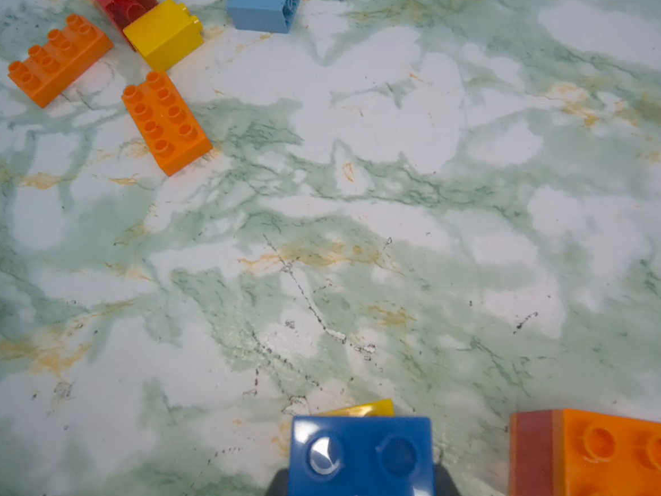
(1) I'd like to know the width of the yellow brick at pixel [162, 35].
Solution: The yellow brick at pixel [162, 35]: about 0.04 metres.
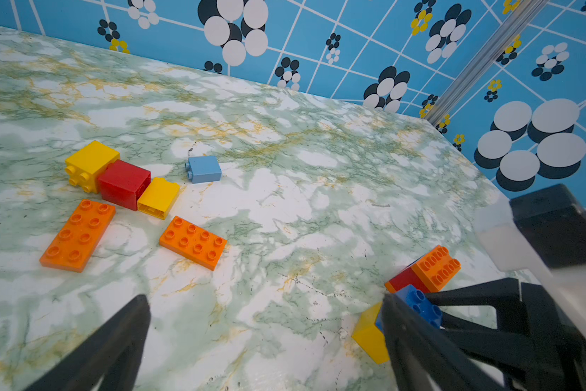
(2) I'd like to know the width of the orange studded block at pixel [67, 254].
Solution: The orange studded block at pixel [67, 254]: about 0.04 metres.
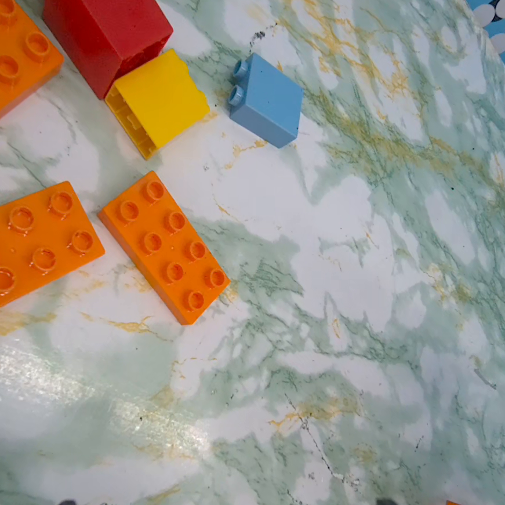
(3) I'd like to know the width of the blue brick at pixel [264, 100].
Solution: The blue brick at pixel [264, 100]: about 0.04 metres.
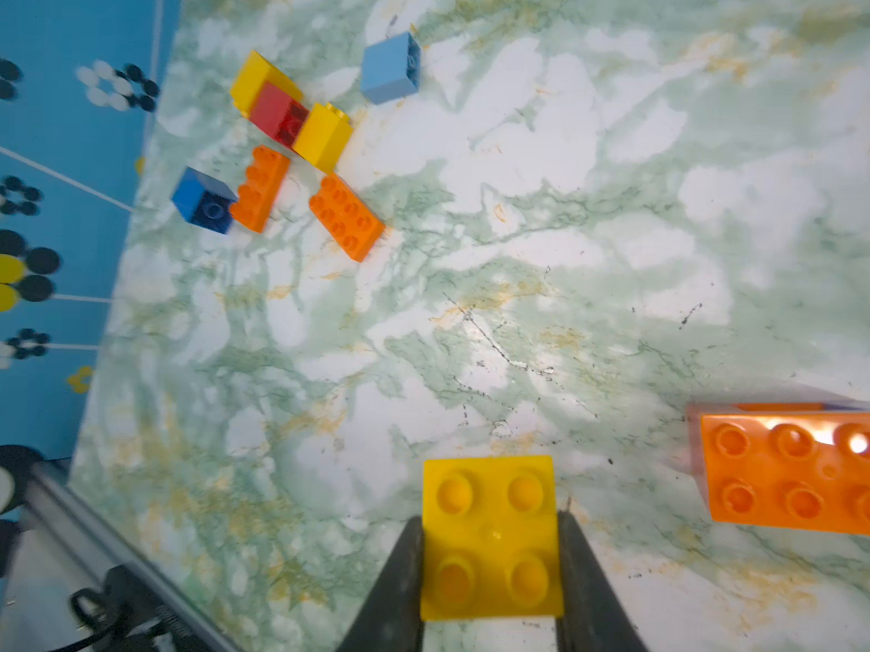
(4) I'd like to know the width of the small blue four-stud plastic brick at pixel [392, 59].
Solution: The small blue four-stud plastic brick at pixel [392, 59]: about 0.04 metres.
